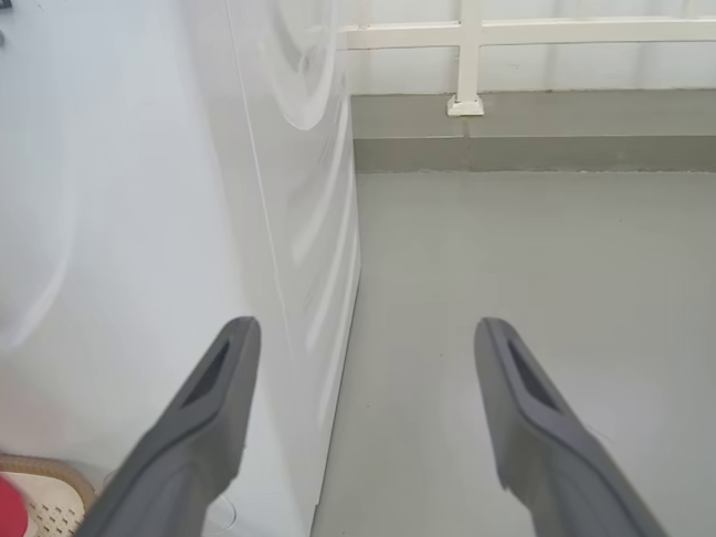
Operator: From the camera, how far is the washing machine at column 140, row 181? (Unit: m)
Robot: Estimated at 0.257 m.
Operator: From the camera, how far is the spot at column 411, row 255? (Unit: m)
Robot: Estimated at 0.828 m.
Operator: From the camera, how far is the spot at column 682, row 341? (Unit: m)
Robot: Estimated at 0.656 m.
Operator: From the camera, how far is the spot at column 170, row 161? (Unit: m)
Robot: Estimated at 0.250 m.
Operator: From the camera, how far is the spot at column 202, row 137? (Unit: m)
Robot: Estimated at 0.244 m.
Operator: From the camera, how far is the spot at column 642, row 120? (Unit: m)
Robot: Estimated at 1.028 m.
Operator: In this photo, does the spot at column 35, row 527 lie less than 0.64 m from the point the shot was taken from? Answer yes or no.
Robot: Yes.
